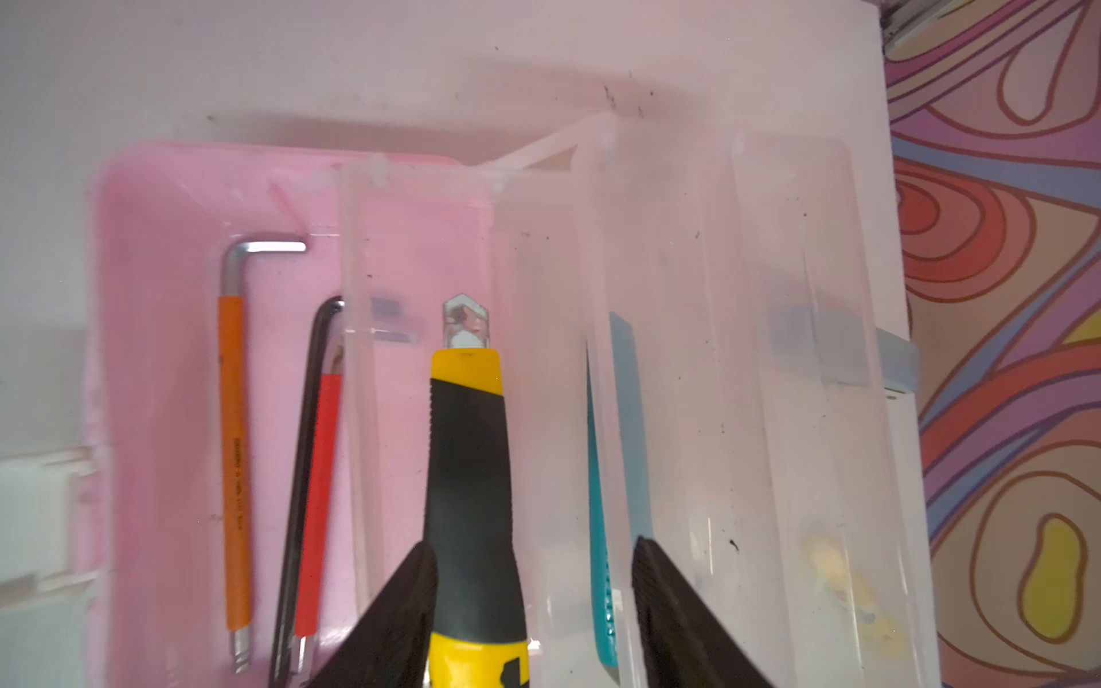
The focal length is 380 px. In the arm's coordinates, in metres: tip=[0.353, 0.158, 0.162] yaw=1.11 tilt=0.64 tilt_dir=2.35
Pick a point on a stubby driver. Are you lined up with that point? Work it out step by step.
Stubby driver: pixel (471, 477)
Going straight down, the gripper lands at: (488, 500)
Error right in the image ≈ -0.007 m
Error up in the image ≈ 0.009 m
Image right, in the arm's axes = (cos(yaw), sin(yaw)) = (cos(1.11), sin(1.11)) = (0.445, 0.896)
Image up, in the arm's axes = (-sin(yaw), cos(yaw)) = (-0.896, 0.445)
Move = error right × image right + error up × image up = -0.007 × (0.445, 0.896) + 0.009 × (-0.896, 0.445) = (-0.011, -0.002) m
Target = tip + move = (0.353, 0.158) + (-0.011, -0.002) = (0.342, 0.156) m
Length of the move = √((-0.011)² + (-0.002)²) = 0.011 m
Lined up (within 0.02 m)? 0.011 < 0.02, so yes
